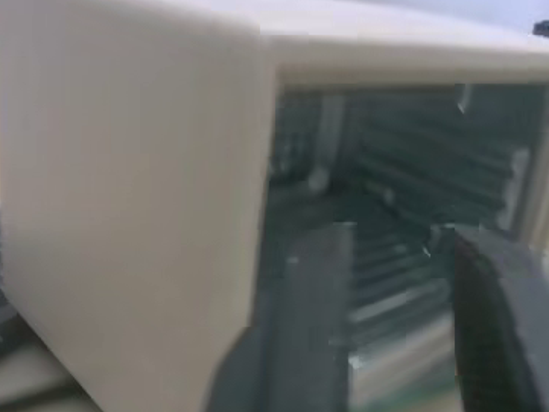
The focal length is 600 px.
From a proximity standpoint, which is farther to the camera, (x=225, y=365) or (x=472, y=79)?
(x=472, y=79)

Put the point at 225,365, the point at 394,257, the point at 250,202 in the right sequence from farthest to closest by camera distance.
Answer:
the point at 394,257 → the point at 250,202 → the point at 225,365

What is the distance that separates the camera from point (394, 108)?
431 millimetres

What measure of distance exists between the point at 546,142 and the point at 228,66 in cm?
23.5

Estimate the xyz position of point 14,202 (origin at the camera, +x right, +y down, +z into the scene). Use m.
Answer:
(-0.118, -0.001, 0.291)

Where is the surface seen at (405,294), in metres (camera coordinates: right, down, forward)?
(0.076, 0.052, 0.343)

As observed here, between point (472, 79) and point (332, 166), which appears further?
point (332, 166)

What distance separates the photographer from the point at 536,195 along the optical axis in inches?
13.47

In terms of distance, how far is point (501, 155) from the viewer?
1.180 feet

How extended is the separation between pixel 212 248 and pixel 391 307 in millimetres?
170

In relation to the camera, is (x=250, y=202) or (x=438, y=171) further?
(x=438, y=171)

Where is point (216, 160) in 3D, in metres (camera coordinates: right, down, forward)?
(-0.016, -0.013, 0.177)

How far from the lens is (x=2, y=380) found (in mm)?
289

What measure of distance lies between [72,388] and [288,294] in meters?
0.24

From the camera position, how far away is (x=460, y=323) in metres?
0.08

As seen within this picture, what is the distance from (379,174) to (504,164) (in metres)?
0.11

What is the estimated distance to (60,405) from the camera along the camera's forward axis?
0.915 ft

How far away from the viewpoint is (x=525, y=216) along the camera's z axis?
350 mm

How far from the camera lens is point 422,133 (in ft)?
1.35

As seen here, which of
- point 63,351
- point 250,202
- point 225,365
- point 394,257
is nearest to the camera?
point 225,365

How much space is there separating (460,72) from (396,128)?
0.21m

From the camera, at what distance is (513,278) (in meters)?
0.07

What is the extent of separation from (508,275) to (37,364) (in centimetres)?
27.6
